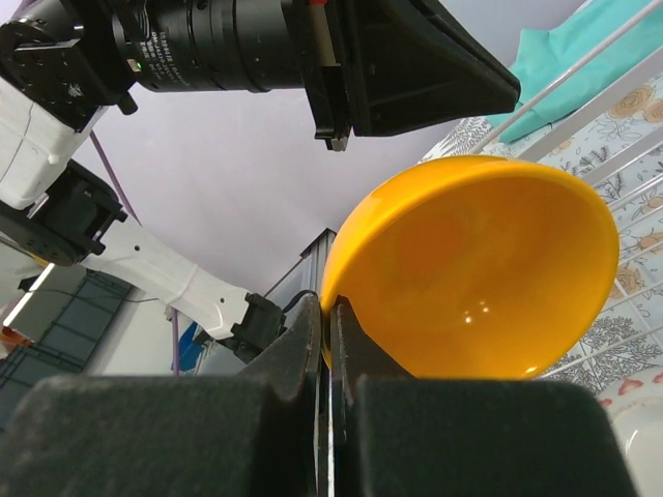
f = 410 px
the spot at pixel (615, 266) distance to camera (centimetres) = 14.5
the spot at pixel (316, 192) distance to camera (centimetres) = 79.3
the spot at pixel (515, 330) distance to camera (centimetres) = 18.0
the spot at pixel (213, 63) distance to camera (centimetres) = 20.5
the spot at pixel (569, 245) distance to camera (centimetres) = 15.7
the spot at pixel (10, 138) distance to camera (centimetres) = 30.7
